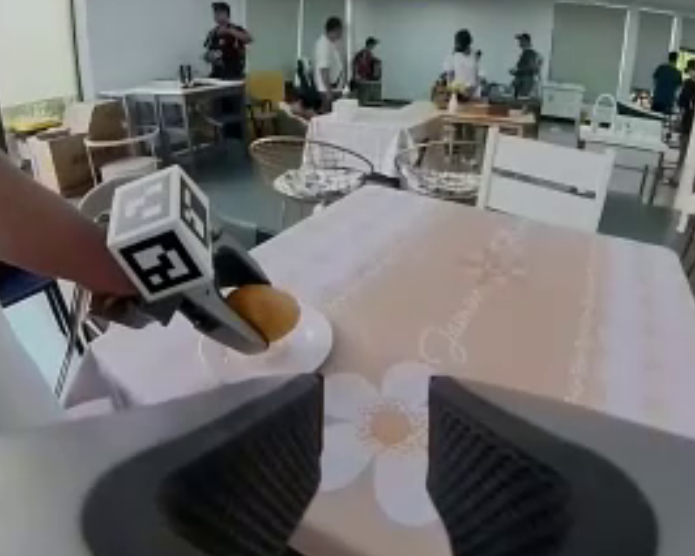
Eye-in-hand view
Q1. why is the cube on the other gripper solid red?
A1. it isn't, it's white with black marker patterns

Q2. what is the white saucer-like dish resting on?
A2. the tablecloth-covered table

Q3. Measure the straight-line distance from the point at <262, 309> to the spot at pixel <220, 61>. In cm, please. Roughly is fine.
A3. 459

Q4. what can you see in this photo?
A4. a table with a floral tablecloth, a white plate, a rounded orange-brown item held by a gripper with a marker cube, some chairs, and several people in the background.

